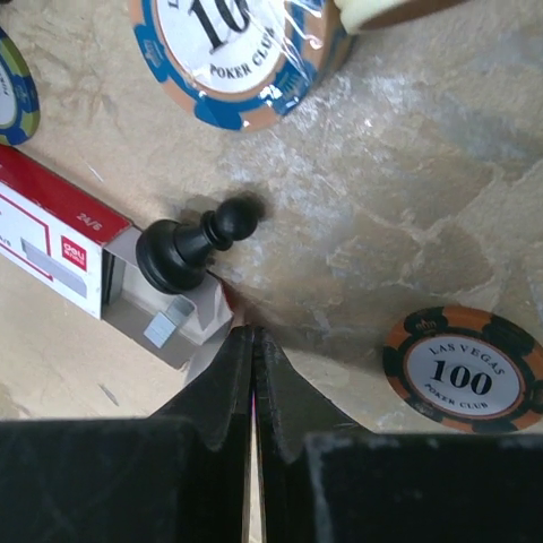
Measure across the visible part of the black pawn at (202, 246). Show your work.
Actual size ≈ 3.2 cm
Opposite edges: (138, 266), (254, 231)
Apparent size = sqrt((254 - 138)^2 + (266 - 231)^2) = 121 px
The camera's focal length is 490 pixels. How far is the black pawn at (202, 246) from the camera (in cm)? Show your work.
Distance from the camera = focal length * actual size / apparent size = 490 * 3.2 / 121 = 13.0 cm
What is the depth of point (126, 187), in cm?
14.4
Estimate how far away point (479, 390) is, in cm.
11.9
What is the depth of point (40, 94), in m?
0.140
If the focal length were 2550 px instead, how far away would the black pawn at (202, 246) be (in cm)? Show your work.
Distance from the camera = focal length * actual size / apparent size = 2550 * 3.2 / 121 = 67.4 cm
